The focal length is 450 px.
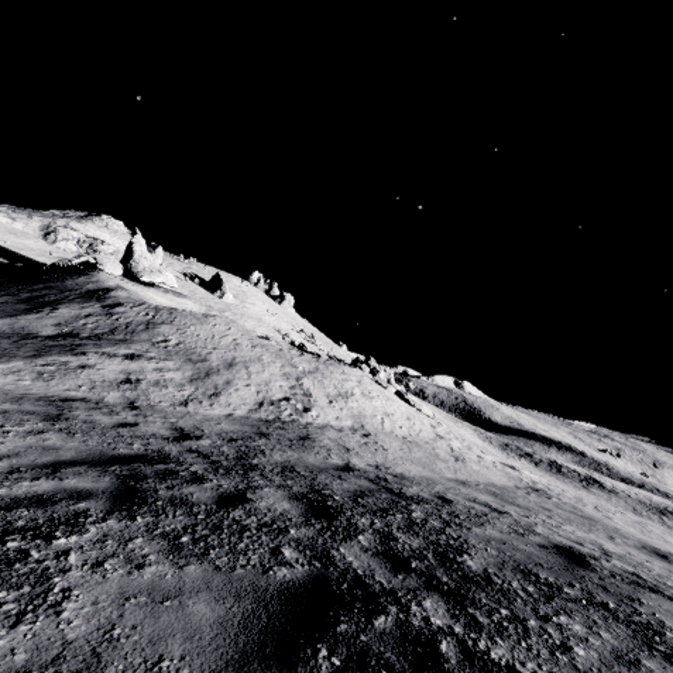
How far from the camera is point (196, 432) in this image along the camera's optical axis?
29.5 ft

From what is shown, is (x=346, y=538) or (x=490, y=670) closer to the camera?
(x=490, y=670)

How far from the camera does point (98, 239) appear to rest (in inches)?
1756

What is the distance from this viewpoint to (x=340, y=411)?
624 inches

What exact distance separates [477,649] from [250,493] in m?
3.33

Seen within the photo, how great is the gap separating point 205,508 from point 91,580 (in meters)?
1.85

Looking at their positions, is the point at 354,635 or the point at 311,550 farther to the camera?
the point at 311,550

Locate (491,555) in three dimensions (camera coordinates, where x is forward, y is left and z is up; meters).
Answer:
(4.88, -1.66, -2.34)

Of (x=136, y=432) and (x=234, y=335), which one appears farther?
(x=234, y=335)

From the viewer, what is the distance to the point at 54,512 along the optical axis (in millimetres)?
3859

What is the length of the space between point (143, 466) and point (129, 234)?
52.7 metres

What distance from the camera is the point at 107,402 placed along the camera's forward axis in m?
9.90

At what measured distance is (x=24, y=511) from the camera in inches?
149

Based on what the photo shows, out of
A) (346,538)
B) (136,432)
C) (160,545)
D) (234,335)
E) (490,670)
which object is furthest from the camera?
(234,335)

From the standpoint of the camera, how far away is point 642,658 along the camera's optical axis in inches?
126

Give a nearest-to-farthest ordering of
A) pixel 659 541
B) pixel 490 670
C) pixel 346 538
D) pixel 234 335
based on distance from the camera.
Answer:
1. pixel 490 670
2. pixel 346 538
3. pixel 659 541
4. pixel 234 335

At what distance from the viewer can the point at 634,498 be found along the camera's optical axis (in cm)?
6076

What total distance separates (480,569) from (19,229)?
159 ft

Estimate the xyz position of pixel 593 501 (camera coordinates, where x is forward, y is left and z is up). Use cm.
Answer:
(1670, -940, -606)

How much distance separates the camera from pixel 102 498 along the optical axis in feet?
14.5

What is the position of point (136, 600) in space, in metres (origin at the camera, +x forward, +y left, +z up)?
(2.74, 1.21, -1.59)

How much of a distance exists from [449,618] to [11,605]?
8.96 feet

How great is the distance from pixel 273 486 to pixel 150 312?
14701 millimetres
